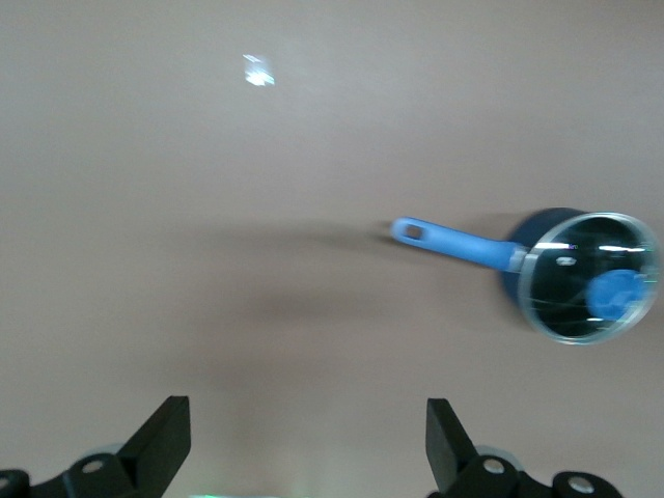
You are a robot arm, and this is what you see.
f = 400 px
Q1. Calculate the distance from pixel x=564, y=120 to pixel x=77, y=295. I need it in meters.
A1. 0.691 meters

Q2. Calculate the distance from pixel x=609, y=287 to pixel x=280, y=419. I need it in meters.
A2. 0.483 meters

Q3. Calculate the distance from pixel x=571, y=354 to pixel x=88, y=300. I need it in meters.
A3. 0.706 meters

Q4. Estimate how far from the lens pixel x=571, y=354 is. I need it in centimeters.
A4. 60.8 centimeters

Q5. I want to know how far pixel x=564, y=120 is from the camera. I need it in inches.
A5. 20.5 inches

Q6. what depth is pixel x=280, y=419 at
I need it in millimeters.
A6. 610 millimeters

